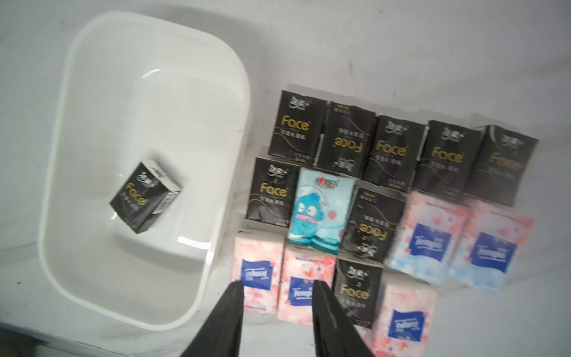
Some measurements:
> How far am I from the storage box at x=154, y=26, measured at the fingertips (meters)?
0.21 meters
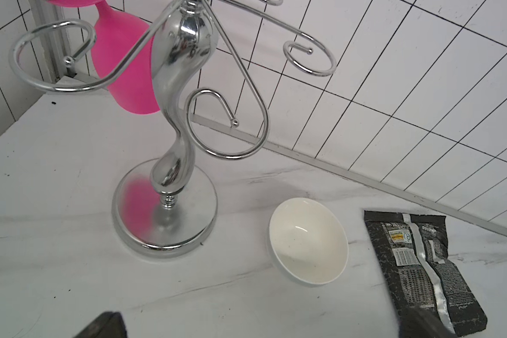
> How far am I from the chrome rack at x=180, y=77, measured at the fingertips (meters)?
0.20 meters
